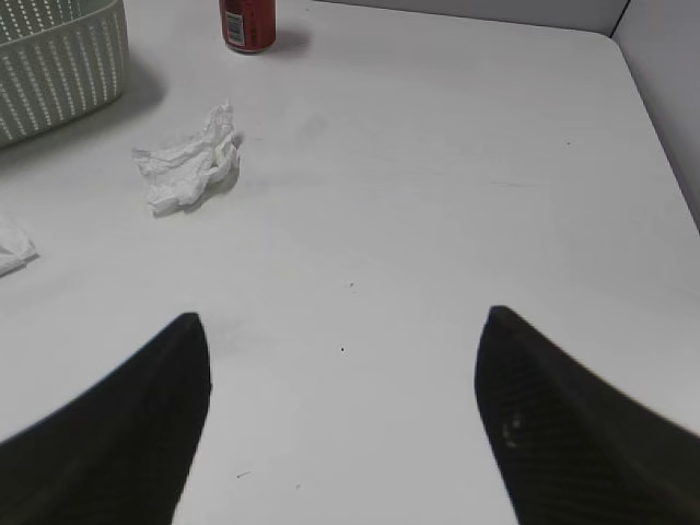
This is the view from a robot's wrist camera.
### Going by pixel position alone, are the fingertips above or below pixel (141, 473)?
Above

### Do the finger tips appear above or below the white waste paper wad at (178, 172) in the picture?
Below

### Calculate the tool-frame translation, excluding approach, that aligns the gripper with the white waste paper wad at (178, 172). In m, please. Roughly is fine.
Left 0.13 meters and down 0.06 meters

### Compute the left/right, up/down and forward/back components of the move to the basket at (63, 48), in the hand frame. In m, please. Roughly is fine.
Left 0.22 meters, up 0.04 meters and forward 0.36 meters

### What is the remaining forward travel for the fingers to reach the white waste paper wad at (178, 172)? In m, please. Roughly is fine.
About 0.33 meters

